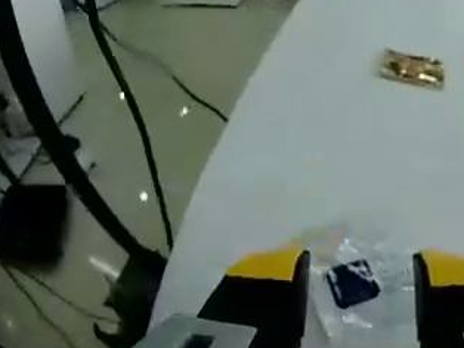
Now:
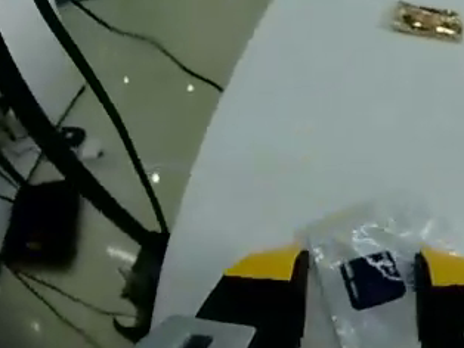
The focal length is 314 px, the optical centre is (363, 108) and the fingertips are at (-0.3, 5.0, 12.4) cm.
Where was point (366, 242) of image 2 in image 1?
[349, 251]
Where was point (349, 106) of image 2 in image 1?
[338, 141]
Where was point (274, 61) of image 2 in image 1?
[276, 95]
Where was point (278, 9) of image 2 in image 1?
[281, 47]
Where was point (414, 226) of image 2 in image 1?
[387, 241]
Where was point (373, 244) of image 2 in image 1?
[354, 252]
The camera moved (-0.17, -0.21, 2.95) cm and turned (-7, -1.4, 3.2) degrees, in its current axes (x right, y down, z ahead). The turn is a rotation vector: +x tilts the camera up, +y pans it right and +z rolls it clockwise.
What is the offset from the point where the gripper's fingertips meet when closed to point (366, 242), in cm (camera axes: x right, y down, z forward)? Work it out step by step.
Same point in image 1: (349, 251)
Lens distortion: too large to triangulate
Depth ≈ 13.0 cm
Right of the camera ≈ 0.1 cm
Down from the camera ≈ 5.9 cm
Offset = (right, down, depth) - fingertips = (0.1, 5.9, 13.0) - (-0.3, 5.0, 12.4) = (0.4, 0.9, 0.6) cm
Is that point where the fingertips would close? maybe
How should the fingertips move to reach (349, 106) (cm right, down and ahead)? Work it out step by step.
Same point in image 1: (338, 141)
Lens distortion: small
Corrected for the turn = (338, 141) rotated by (7, 1.4, -3.2) degrees = (347, 104)
Shift in x = 347 - 349 = -2 px, too small to triangulate
Depth ≈ 19.1 cm
Right of the camera = (x - centre x) · depth / focal length = (349 - 363) · 19.1 / 314 = -0.9 cm
Down from the camera = (y - centre y) · depth / focal length = (106 - 108) · 19.1 / 314 = -0.1 cm
Offset = (right, down, depth) - fingertips = (-0.9, -0.1, 19.1) - (-0.3, 5.0, 12.4) = (-0.6, -5.1, 6.7) cm
Is that point where the fingertips would close? no
